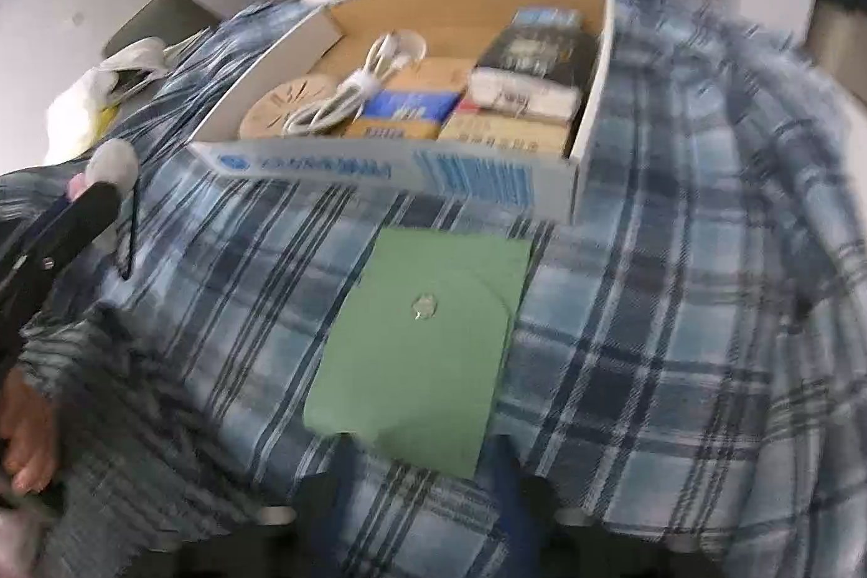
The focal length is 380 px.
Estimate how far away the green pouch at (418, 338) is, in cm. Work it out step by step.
Physical span ≈ 9.7 cm
Edge pixels: (384, 456), (450, 230)
Span in pixels = √((450 - 384)² + (456 - 230)²) = 235 px
Distance = focal length · physical span / span in pixels = 380 · 9.7 / 235 = 15.7 cm
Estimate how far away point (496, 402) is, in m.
0.133
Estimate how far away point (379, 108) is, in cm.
17.5
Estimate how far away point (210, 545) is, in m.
0.066
